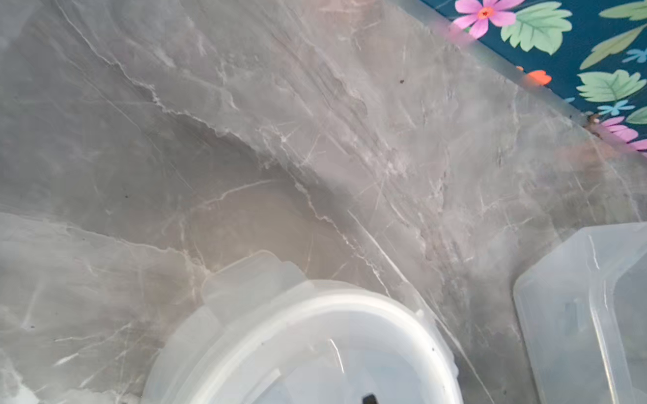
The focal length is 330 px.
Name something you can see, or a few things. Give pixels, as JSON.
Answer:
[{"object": "large square lunch box", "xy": [616, 330]}, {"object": "round lunch box", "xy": [309, 392]}]

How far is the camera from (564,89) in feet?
1.563

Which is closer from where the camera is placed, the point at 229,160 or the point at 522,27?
the point at 229,160

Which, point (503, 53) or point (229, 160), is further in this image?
point (503, 53)

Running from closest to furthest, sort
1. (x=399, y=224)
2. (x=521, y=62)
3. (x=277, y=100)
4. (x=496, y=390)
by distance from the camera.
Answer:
(x=277, y=100) → (x=399, y=224) → (x=496, y=390) → (x=521, y=62)

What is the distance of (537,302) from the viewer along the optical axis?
35.8cm

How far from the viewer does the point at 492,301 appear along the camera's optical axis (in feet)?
1.129

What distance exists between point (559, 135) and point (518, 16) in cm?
14.3

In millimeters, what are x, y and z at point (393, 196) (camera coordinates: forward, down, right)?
(287, -3, 52)

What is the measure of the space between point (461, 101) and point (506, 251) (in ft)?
0.473

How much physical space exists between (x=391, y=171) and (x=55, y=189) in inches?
9.35

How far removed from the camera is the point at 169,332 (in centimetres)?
17.1

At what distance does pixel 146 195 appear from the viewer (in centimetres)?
17.5

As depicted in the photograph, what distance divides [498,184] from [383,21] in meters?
0.185

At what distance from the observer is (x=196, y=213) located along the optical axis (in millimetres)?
190

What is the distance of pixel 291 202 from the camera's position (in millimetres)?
230

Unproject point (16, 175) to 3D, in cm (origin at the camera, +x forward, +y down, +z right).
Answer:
(14.0, -1.4, -15.4)

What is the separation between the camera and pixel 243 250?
0.205 meters
